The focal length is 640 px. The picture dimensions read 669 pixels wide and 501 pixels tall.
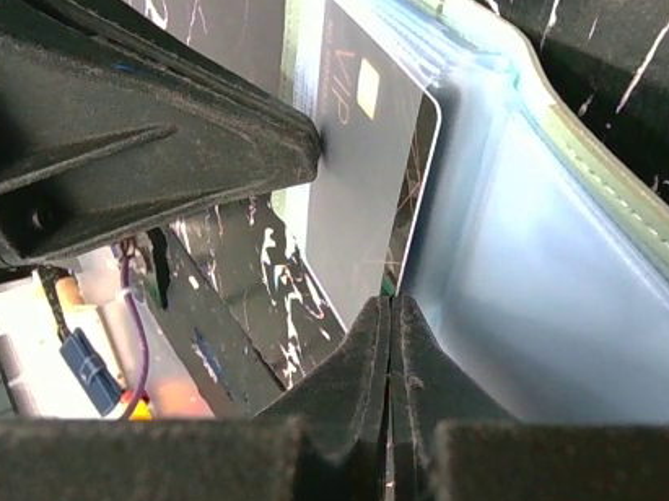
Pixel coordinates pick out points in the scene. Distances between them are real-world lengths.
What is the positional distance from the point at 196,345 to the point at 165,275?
5.1cm

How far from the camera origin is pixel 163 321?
488 mm

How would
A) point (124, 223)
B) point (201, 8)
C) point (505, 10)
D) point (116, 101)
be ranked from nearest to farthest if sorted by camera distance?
point (505, 10)
point (116, 101)
point (124, 223)
point (201, 8)

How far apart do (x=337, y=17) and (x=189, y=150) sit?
0.05m

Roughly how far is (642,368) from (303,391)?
0.192ft

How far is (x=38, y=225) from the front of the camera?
0.17 m

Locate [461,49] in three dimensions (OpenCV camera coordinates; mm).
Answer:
(26, -41, 126)

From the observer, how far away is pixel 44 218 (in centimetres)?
17.2

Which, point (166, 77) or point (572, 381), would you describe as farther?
point (166, 77)

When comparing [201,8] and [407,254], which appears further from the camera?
[201,8]

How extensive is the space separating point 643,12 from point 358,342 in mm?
72

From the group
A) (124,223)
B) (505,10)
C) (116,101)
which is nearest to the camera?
(505,10)

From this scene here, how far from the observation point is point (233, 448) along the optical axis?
0.111ft

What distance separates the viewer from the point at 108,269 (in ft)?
2.11

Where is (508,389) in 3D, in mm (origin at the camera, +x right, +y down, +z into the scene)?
(39, 31, 141)

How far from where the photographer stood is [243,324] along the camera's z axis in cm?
32.5

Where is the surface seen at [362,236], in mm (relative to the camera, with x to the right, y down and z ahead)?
(8, -4, 168)

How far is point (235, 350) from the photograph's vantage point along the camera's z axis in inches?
14.15

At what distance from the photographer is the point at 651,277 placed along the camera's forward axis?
0.332ft

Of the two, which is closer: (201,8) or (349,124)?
(349,124)

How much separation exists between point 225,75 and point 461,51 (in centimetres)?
6.4

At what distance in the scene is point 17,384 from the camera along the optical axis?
2664 millimetres
